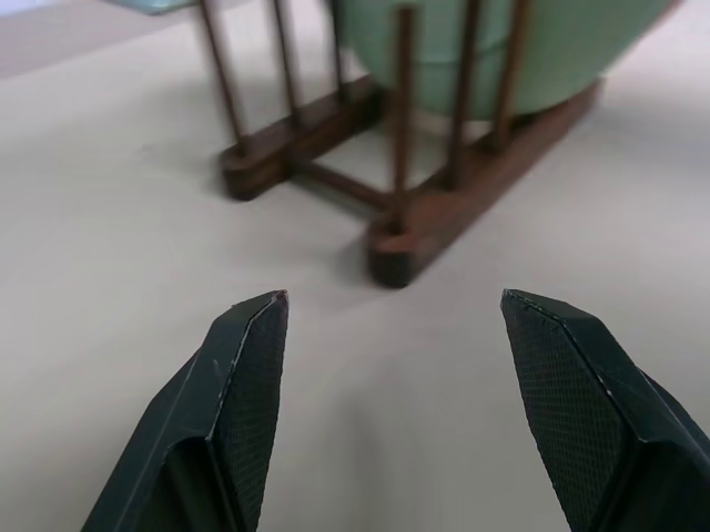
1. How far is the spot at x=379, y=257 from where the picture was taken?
About 16 centimetres
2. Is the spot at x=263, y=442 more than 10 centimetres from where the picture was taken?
Nope
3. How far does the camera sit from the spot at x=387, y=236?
About 16 centimetres
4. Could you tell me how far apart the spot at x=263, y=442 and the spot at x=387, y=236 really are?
About 10 centimetres
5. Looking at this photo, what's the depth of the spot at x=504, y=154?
About 20 centimetres
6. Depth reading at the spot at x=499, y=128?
About 19 centimetres
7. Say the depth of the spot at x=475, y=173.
About 19 centimetres
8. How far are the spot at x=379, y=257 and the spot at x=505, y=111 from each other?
About 9 centimetres
